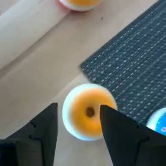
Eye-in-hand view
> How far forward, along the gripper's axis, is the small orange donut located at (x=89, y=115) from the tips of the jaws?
20 millimeters
